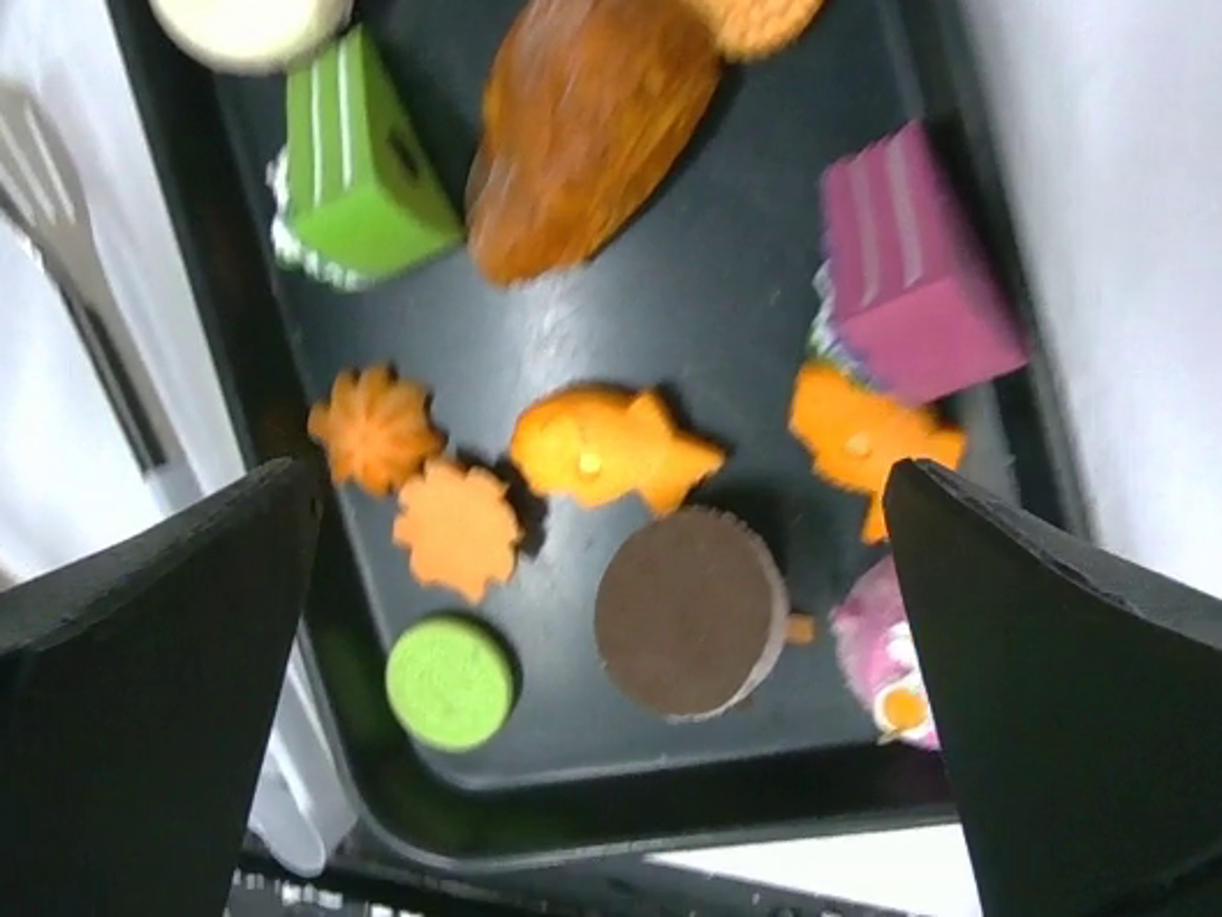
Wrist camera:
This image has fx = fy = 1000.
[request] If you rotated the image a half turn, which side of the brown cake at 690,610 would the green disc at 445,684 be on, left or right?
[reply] Right
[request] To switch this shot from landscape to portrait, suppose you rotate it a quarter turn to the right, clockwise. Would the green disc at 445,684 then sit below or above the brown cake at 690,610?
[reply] Above
